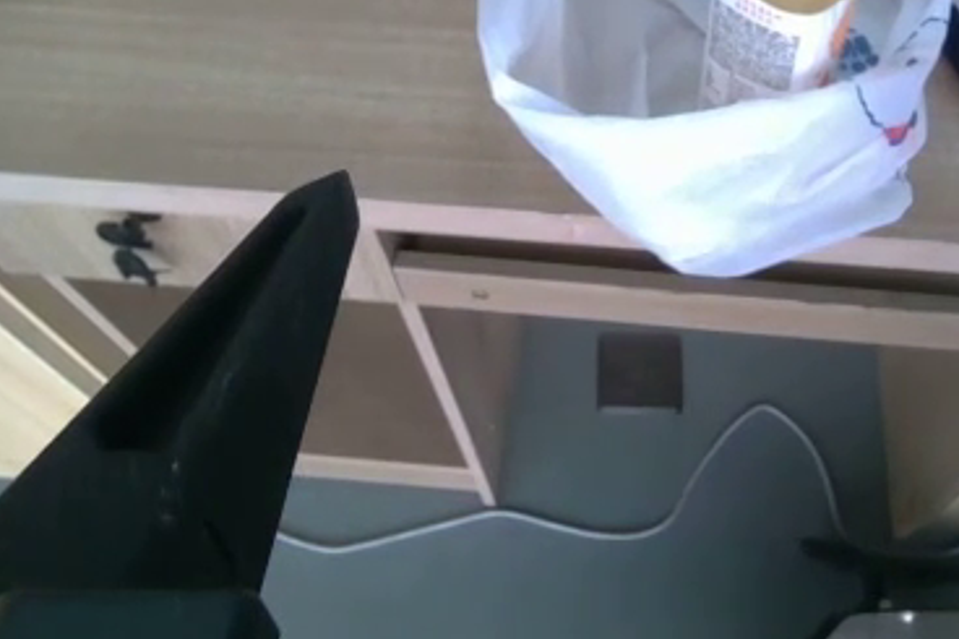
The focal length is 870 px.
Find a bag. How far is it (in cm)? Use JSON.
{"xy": [746, 181], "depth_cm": 35.9}
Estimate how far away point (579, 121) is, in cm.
35.1
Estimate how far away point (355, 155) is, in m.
0.459
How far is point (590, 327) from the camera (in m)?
1.144
